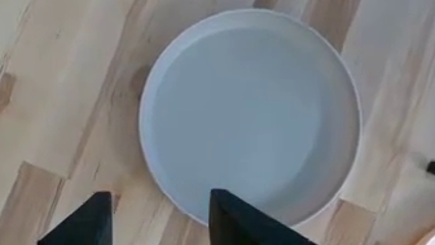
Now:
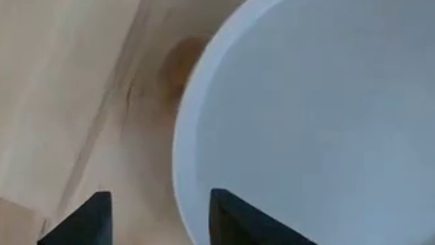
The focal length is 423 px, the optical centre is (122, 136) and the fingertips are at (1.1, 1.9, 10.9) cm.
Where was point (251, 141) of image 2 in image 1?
[185, 125]
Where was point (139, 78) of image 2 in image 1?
[118, 87]
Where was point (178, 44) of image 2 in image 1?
[138, 69]
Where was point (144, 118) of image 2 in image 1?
[122, 110]
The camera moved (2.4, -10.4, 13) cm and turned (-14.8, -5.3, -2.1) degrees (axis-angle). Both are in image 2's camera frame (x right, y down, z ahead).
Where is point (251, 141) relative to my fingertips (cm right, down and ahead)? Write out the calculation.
Match in image 1: (185, 125)
Lens distortion: small
Without the rotation = (185, 125) rotated by (14.8, 5.3, 2.1) degrees = (232, 14)
Shift in y = 14 - 141 = -127 px
Pixels from centre = 14 - 136 = -122 px
Depth = (focal length · move down - pixels from centre · move ahead) / shift = (423 · (-10.4) - (-122) · 13) / (-127) = (-4399.2 - (-1586)) / (-127) = -2813.2 / (-127) = 22.2 cm
Right of the camera = (x - centre x) · depth / focal length = (251 - 122) · 22.2 / 423 = 6.8 cm
Down from the camera = (y - centre y) · depth / focal length = (141 - 136) · 22.2 / 423 = 0.3 cm
From the fingertips = (right, down, depth) - fingertips = (6.8, 0.3, 22.2) - (1.1, 1.9, 10.9) = (5.7, -1.6, 11.3) cm
Is that point where the fingertips would close? no
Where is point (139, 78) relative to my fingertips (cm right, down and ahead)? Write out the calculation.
Match in image 1: (118, 87)
Lens distortion: small
Without the rotation = (118, 87) rotated by (14.8, 5.3, 2.1) degrees = (163, -30)
Shift in y = -30 - 78 = -108 px
Pixels from centre = -30 - 136 = -166 px
Depth = (focal length · move down - pixels from centre · move ahead) / shift = (423 · (-10.4) - (-166) · 13) / (-108) = (-4399.2 - (-2158)) / (-108) = -2241.2 / (-108) = 20.8 cm
Right of the camera = (x - centre x) · depth / focal length = (139 - 122) · 20.8 / 423 = 0.8 cm
Down from the camera = (y - centre y) · depth / focal length = (78 - 136) · 20.8 / 423 = -2.9 cm
From the fingertips = (right, down, depth) - fingertips = (0.8, -2.9, 20.8) - (1.1, 1.9, 10.9) = (-0.3, -4.8, 9.9) cm
Is that point where the fingertips would close? no
